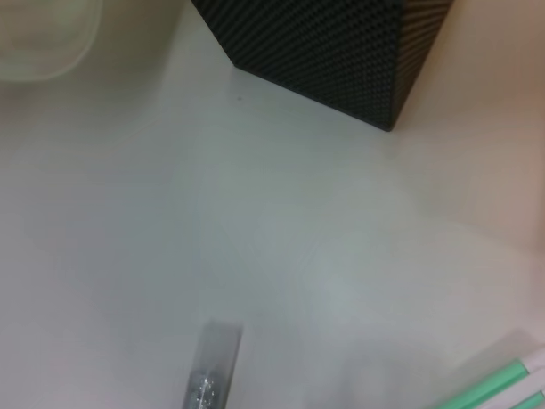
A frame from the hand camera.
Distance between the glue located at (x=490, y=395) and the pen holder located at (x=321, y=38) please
Just about 12.9 cm.
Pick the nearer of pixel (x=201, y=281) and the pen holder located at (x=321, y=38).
Looks like the pen holder located at (x=321, y=38).
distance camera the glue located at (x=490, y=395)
About 18.1 cm.
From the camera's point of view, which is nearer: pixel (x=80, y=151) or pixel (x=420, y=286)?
Pretty sure it's pixel (x=420, y=286).
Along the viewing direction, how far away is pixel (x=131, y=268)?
I'd say 21.8 cm.
